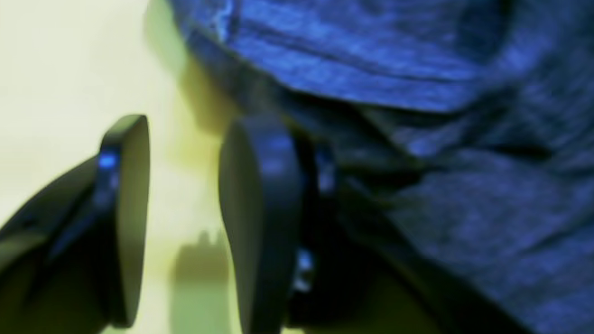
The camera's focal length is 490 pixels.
pixel column 35, row 243 depth from viewpoint	2.7 inches
pixel column 264, row 278 depth from viewpoint	3.5 inches
pixel column 185, row 101 depth from viewpoint	7.0 inches
pixel column 287, row 73 depth from viewpoint	6.0 inches
pixel column 197, row 282 depth from viewpoint	6.6 inches
pixel column 180, row 130 depth from viewpoint	6.9 inches
dist pixel column 197, row 282 to pixel column 180, row 130	2.1 inches
estimated depth of pixel column 208, row 256	6.7 inches
